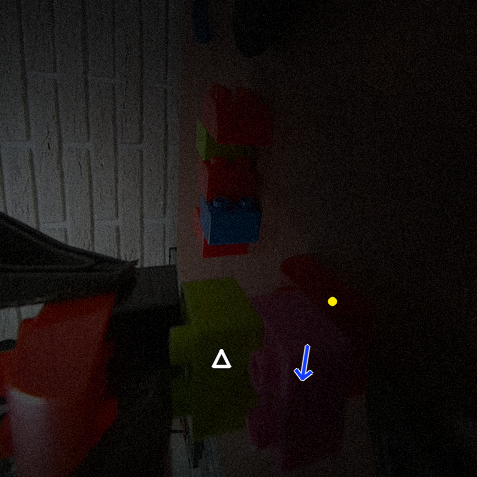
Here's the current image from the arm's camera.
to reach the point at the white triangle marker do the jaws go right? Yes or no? No
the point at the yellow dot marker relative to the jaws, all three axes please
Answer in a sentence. It's 19 millimetres right, 10 millimetres up and 21 millimetres forward.
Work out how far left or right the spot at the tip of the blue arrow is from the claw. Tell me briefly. Probably 7 millimetres right.
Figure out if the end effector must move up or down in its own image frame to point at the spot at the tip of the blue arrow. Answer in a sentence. Nudge it up.
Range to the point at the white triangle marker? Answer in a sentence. Its depth is about 92 millimetres.
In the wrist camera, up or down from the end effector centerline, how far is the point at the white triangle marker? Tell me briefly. Roughly 10 millimetres up.
